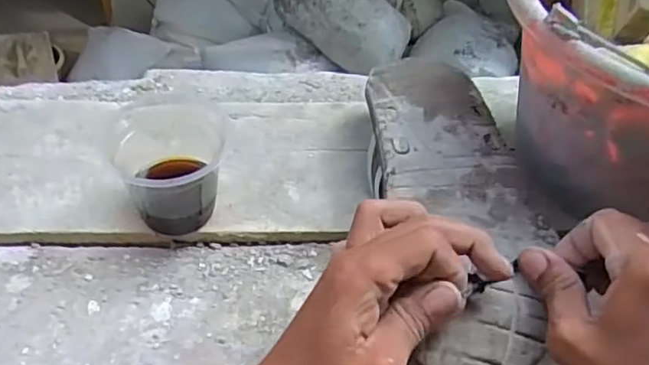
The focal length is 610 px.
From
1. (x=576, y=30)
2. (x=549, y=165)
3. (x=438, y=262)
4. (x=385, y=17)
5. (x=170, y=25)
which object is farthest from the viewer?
(x=170, y=25)

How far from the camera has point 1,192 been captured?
18.15 inches

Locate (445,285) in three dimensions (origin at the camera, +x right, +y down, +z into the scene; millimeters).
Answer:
(63, 54, 325)

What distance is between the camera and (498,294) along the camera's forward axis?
0.364 metres

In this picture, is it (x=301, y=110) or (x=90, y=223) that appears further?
(x=301, y=110)

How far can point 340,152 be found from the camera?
1.674 feet

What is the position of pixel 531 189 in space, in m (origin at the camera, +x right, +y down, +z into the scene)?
(0.166, 0.005, 0.498)

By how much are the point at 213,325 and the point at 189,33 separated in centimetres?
202.6

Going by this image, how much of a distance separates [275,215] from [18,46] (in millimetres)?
1987

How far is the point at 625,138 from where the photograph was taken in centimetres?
38.8

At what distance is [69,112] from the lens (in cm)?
52.3

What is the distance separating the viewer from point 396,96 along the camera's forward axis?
0.479 meters

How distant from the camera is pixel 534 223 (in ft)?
1.310

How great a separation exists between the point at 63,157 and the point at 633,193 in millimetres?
428

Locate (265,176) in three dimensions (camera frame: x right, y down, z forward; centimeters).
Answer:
(-4.7, -0.5, 49.0)

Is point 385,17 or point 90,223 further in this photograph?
point 385,17

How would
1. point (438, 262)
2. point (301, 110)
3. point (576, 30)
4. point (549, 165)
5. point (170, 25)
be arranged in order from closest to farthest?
point (438, 262) → point (576, 30) → point (549, 165) → point (301, 110) → point (170, 25)

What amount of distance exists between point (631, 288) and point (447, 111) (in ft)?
0.665

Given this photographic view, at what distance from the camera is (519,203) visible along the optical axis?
1.341ft

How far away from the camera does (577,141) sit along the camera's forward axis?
1.378 feet

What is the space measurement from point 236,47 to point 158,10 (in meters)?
0.448

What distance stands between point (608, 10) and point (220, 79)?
348 mm

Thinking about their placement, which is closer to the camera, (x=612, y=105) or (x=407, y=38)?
(x=612, y=105)
